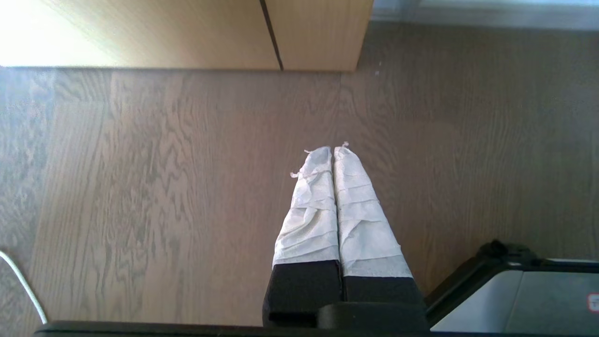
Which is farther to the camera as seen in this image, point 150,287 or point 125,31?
point 150,287

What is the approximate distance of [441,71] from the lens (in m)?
0.65

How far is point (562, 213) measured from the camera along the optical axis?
0.61m

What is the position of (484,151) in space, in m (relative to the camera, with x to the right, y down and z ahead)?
(0.388, -0.042, 0.633)

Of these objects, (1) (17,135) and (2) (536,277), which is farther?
(1) (17,135)

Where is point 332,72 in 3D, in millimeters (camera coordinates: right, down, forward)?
(72, -217, 665)

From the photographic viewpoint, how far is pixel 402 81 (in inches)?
25.80

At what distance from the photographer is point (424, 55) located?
65.8cm

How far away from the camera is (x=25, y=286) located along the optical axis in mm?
664

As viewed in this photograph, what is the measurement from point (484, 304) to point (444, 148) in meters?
0.35

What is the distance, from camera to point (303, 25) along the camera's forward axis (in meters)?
0.48

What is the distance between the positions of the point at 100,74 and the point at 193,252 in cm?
46.2

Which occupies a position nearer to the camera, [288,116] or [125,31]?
[125,31]

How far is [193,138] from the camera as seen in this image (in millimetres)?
668

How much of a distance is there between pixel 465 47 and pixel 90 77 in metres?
0.84

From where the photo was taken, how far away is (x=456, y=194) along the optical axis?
0.63 m

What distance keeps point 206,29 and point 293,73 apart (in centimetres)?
21.7
